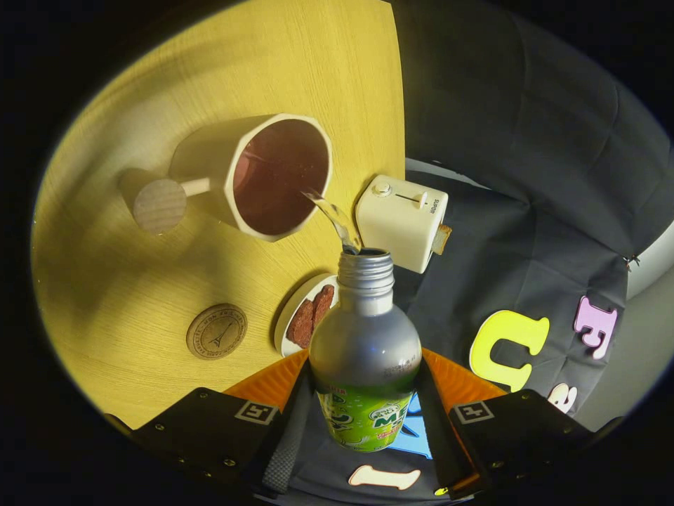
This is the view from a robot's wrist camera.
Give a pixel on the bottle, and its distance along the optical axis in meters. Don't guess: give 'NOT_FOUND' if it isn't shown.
<364, 351>, 0.095 metres
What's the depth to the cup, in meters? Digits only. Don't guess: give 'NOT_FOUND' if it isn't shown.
0.169
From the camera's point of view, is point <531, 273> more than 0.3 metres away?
Yes.
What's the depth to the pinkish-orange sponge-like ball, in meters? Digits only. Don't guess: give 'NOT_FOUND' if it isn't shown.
NOT_FOUND
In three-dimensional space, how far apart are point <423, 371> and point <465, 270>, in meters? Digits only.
0.711
